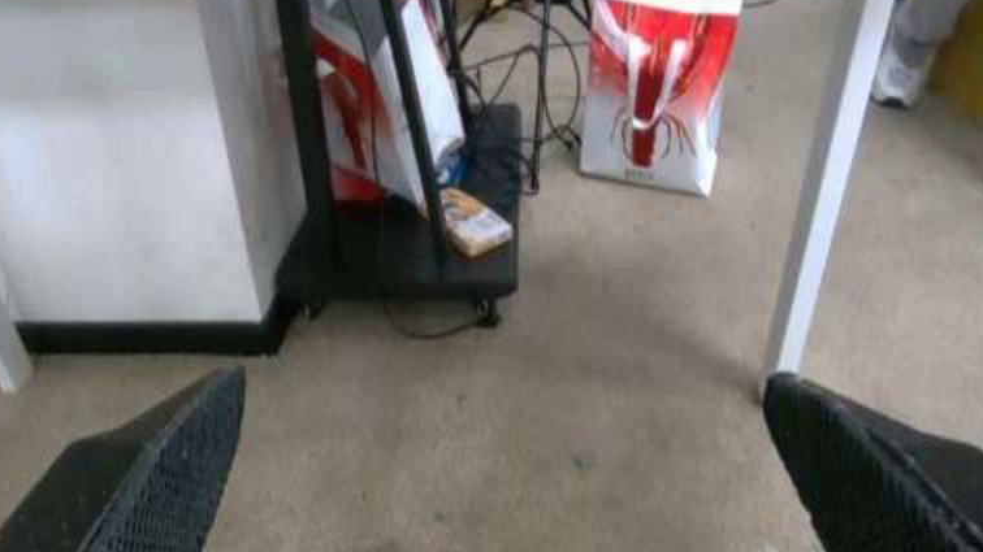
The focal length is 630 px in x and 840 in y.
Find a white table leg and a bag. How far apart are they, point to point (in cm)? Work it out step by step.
White table leg: at (799, 266), depth ≈ 81.3 cm
Bag: at (661, 42), depth ≈ 127.8 cm
Gap in the image plane ≈ 39.4 cm
Depth gap = 127.8 − 81.3 = 46.5 cm
Straight-line distance = √(gap in the image plane² + depth gap²) = √(39.4² + 46.5²) = 60.9 cm
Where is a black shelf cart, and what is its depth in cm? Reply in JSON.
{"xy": [388, 253], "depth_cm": 112.6}
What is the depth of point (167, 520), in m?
0.089
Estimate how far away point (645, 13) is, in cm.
129.4
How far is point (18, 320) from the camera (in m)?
1.090
